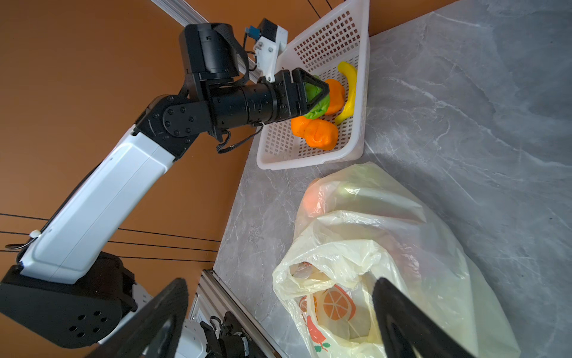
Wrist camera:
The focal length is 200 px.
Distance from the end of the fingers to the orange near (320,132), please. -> 375 mm
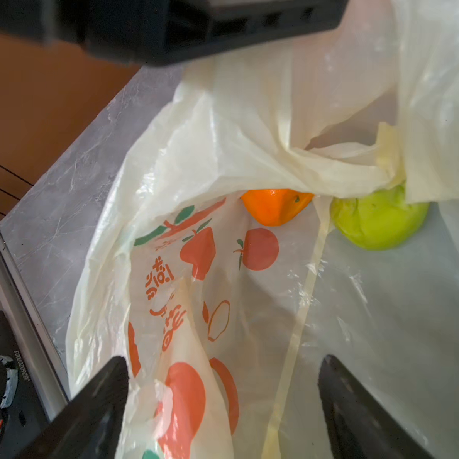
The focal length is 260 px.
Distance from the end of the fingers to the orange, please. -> 159 mm
